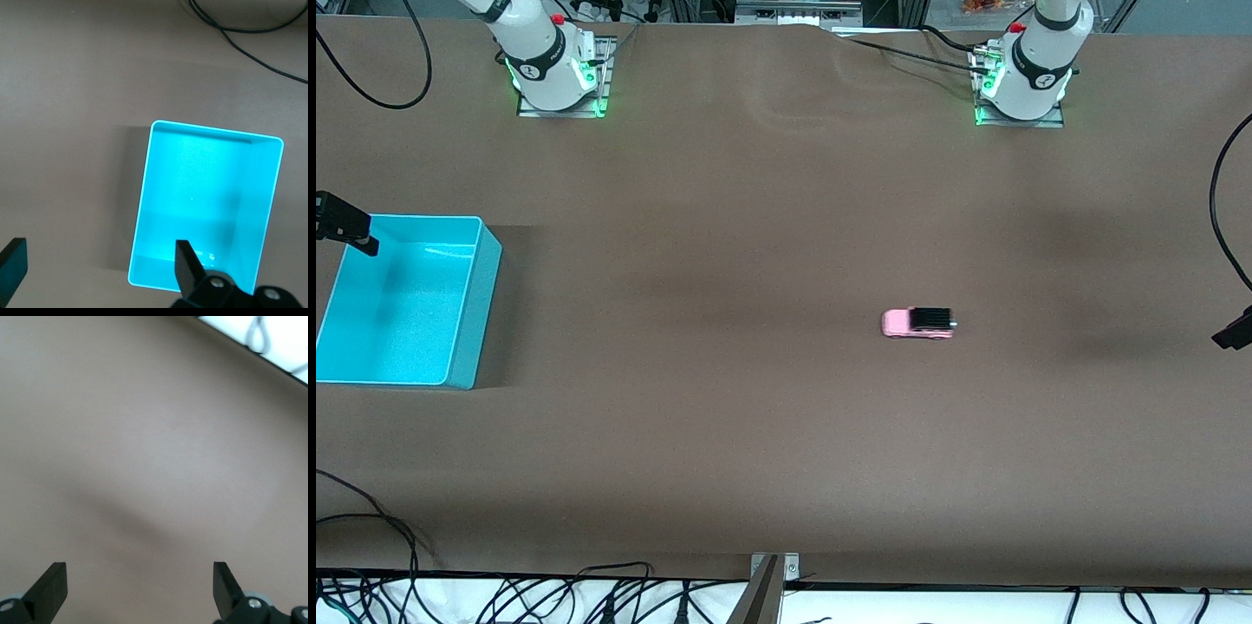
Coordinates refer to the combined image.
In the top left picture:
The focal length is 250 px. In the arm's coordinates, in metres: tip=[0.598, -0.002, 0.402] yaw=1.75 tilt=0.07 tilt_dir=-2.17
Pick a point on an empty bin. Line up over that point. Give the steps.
Empty bin: at (203, 184)
Going straight down, the gripper lands at: (123, 167)
Error right in the image ≈ 0.175 m
Error up in the image ≈ -0.037 m
Image right, in the arm's axes = (cos(yaw), sin(yaw)) = (cos(1.75), sin(1.75)) = (-0.178, 0.984)
Image up, in the arm's axes = (-sin(yaw), cos(yaw)) = (-0.984, -0.178)
Move = error right × image right + error up × image up = 0.175 × (-0.178, 0.984) + (-0.037) × (-0.984, -0.178) = (0.005, 0.179) m
New position = tip + move = (0.598, -0.002) + (0.005, 0.179) = (0.603, 0.177) m
Distance to move = √(0.005² + 0.179²) = 0.179 m
Lined up before the move (within 0.02 m)? 0.179 ≥ 0.02, so no
